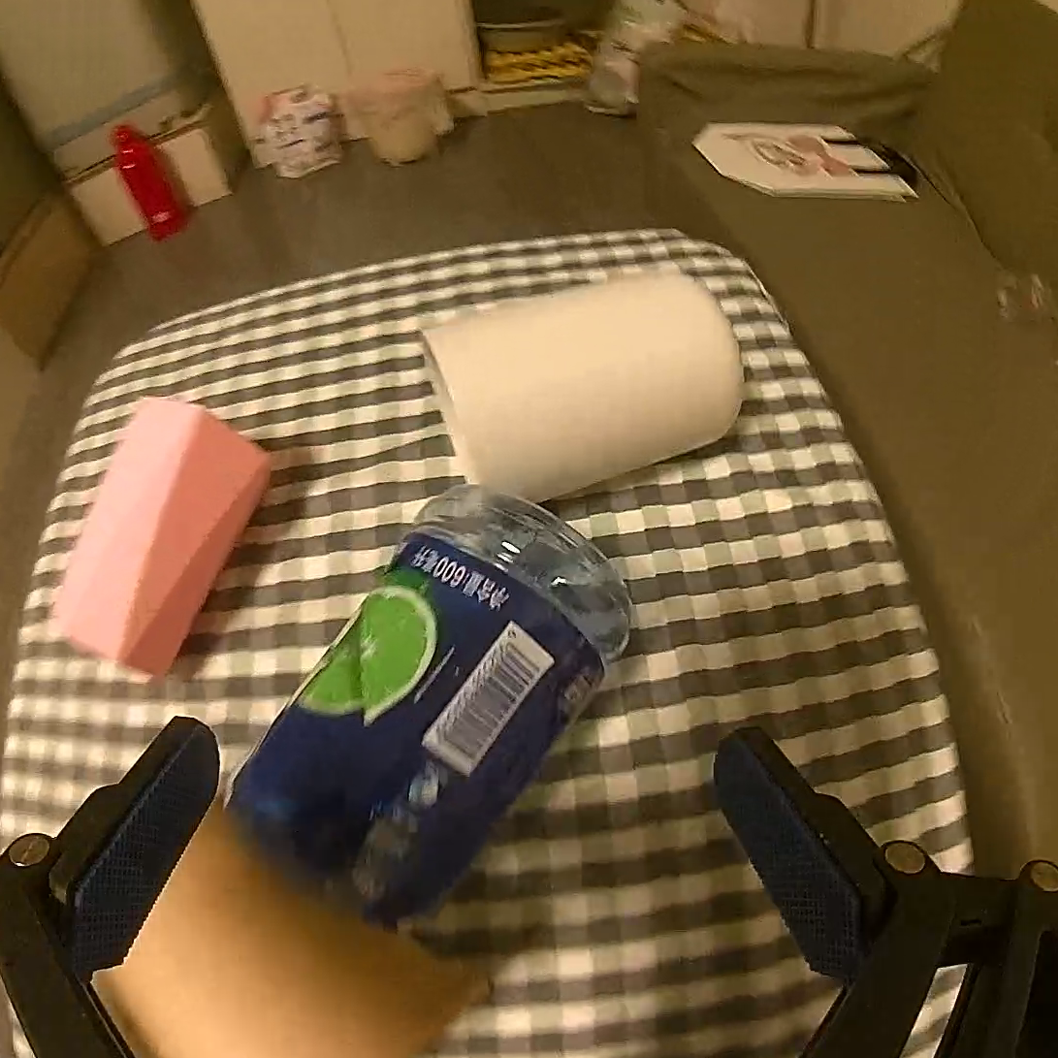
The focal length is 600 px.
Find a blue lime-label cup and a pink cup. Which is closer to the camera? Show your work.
Blue lime-label cup: pixel (441, 707), depth ≈ 13.2 cm
Pink cup: pixel (160, 523), depth ≈ 18.6 cm
Comparison: 13.2 < 18.6
Closer to the camera: blue lime-label cup
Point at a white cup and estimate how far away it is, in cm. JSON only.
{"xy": [587, 397], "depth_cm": 17.6}
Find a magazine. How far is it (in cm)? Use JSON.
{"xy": [810, 159], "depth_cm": 64.1}
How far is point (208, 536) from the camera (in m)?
0.201
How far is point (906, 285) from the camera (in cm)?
52.0
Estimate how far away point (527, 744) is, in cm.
14.0
